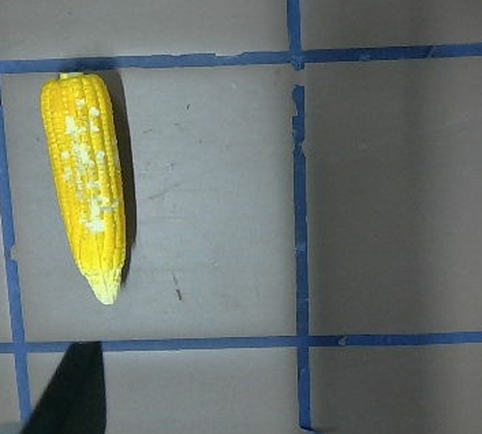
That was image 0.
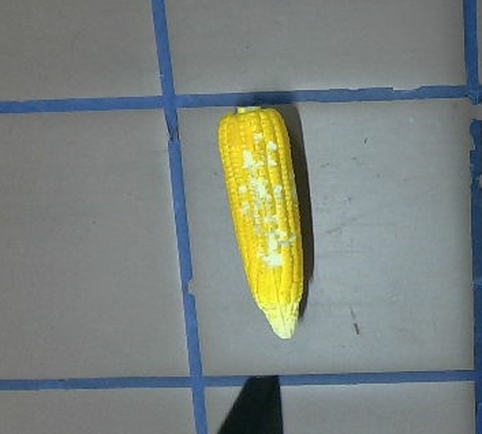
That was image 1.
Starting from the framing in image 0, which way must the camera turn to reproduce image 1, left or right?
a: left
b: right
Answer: a
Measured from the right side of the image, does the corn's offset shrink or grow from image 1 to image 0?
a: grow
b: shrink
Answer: a
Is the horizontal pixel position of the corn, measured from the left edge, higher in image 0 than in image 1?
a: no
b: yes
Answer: a
